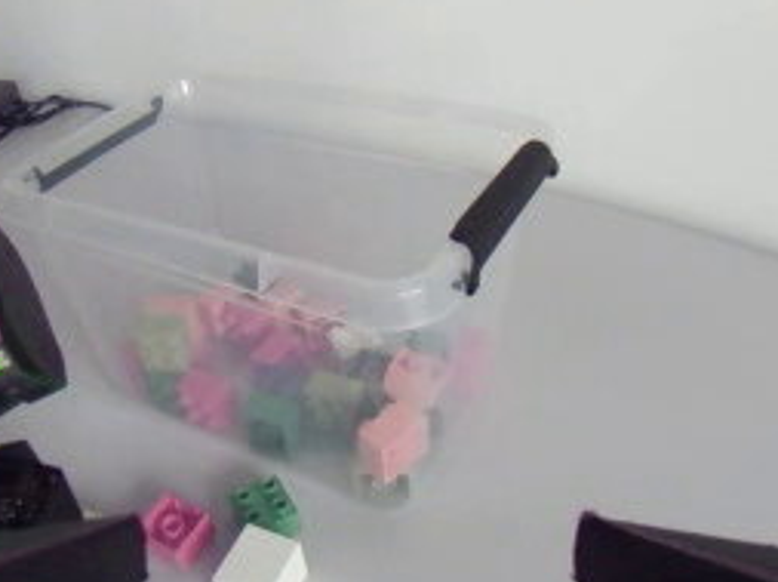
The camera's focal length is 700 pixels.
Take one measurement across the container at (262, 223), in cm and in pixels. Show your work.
True span ≈ 22.9 cm
Edge pixels: (197, 427), (309, 88)
Span in the image = √((309 - 197)² + (427 - 88)²) = 357 px
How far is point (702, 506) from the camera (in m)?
0.38
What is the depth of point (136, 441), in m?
0.45
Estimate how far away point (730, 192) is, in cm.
57.6
